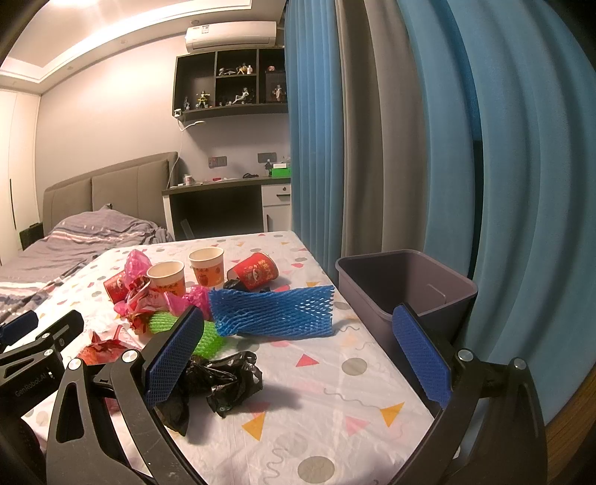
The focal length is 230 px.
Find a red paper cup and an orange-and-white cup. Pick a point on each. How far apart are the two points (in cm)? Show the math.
Red paper cup: pixel (257, 270), depth ≈ 45.8 cm
Orange-and-white cup: pixel (208, 260), depth ≈ 41.8 cm
Difference across the image ≈ 9.4 cm
Depth difference = 45.8 − 41.8 = 4.0 cm
Straight-line distance = √(difference across the image² + depth difference²) = √(9.4² + 4.0²) = 10.2 cm
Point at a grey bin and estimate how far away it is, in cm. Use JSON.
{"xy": [375, 283], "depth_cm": 51.4}
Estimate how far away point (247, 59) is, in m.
1.487
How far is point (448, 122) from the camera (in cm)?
31.7
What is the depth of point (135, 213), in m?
1.597
